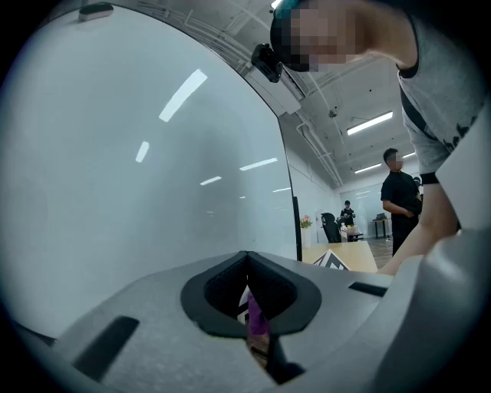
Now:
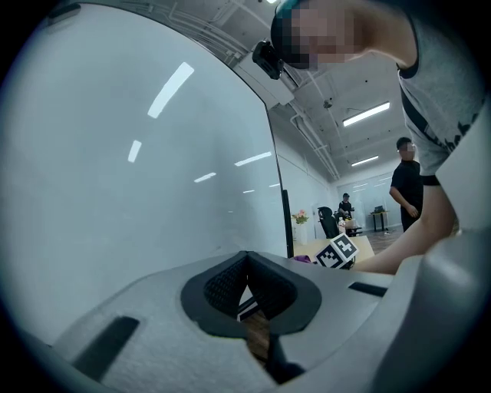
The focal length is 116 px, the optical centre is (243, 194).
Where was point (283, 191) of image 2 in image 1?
[293, 198]
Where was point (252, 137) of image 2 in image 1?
[271, 151]
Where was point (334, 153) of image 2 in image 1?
[338, 161]
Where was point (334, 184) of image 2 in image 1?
[337, 191]
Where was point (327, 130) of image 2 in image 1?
[331, 138]
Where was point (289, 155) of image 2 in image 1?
[294, 162]
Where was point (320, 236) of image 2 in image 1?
[322, 240]
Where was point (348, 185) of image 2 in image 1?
[351, 192]
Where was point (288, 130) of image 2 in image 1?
[293, 138]
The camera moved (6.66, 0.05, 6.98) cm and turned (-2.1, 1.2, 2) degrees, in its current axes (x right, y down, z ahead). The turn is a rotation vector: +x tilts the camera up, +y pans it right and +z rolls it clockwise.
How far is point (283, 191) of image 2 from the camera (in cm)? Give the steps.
Same point in image 1: (293, 198)
Lens distortion: small
Corrected for the turn = (293, 198) rotated by (2.1, -1.2, -2) degrees = (290, 192)
Disparity in x = 290 - 283 = 7 px, too small to triangulate
Depth by eye: about 47.6 cm
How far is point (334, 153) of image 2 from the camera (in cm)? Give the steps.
Same point in image 1: (338, 161)
Lens distortion: too large to triangulate
Depth by eye: about 372.4 cm
